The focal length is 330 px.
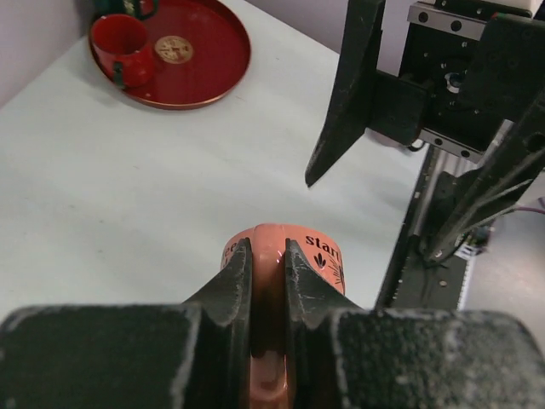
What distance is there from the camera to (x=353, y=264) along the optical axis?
0.582 m

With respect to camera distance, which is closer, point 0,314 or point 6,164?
point 0,314

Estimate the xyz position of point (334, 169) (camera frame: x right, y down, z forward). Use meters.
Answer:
(0.113, -0.073, 0.642)

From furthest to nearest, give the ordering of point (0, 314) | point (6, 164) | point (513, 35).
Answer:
point (6, 164)
point (0, 314)
point (513, 35)

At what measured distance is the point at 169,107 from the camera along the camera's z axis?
59.5 centimetres

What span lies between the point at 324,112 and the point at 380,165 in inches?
6.15

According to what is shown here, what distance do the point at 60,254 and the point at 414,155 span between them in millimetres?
670

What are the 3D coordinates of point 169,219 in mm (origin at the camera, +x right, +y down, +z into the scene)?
(-171, 20, 537)

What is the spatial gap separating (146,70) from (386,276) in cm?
55.9

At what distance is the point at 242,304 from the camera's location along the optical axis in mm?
80

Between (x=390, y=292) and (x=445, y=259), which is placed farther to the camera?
(x=445, y=259)

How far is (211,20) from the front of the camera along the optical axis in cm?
69.8

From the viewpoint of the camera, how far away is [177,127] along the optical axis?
59.7 cm

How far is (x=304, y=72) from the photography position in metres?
0.710

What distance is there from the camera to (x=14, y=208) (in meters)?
0.490

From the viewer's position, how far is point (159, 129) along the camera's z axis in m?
0.588

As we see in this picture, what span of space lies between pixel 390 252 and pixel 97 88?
1.987ft

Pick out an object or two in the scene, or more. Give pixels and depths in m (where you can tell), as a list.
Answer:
- handle (271, 256): 0.123 m
- red mug (123, 51)
